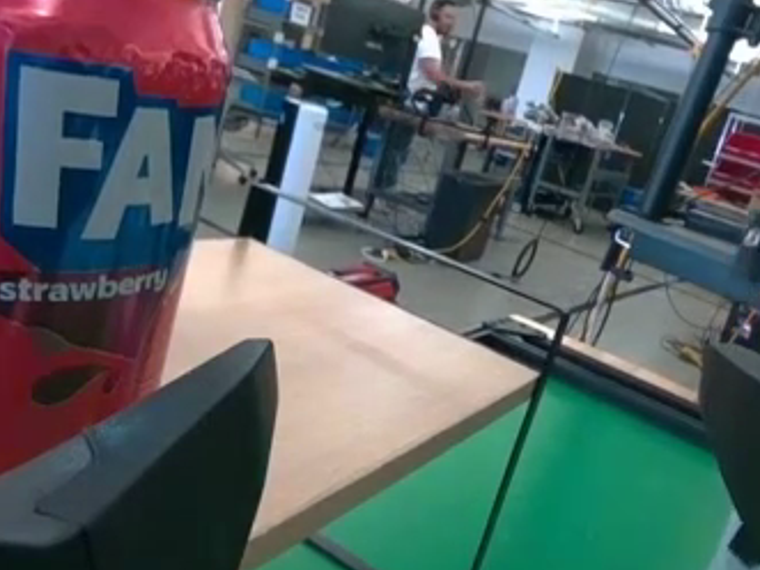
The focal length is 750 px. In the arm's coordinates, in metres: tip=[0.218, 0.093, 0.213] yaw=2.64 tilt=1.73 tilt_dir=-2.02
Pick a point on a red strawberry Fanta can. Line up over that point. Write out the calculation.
Red strawberry Fanta can: at (5, 217)
Going straight down, the gripper lands: below the picture
Offset right in the picture: about -0.087 m
Offset up in the picture: about 0.025 m
Picture right, in the arm's axes = (cos(yaw), sin(yaw)) = (cos(2.64), sin(2.64)) = (-0.877, 0.481)
Picture up, in the arm's axes = (-sin(yaw), cos(yaw)) = (-0.481, -0.877)
Move = offset right * picture right + offset up * picture up = -0.087 * (-0.877, 0.481) + 0.025 * (-0.481, -0.877) = (0.064, -0.064) m
Target = tip + move = (0.218, 0.093) + (0.064, -0.064) = (0.282, 0.029) m
Distance to move = sqrt(0.064^2 + (-0.064)^2) = 0.091 m
Lined up before moving (within 0.02 m)? 0.091 >= 0.02, so no
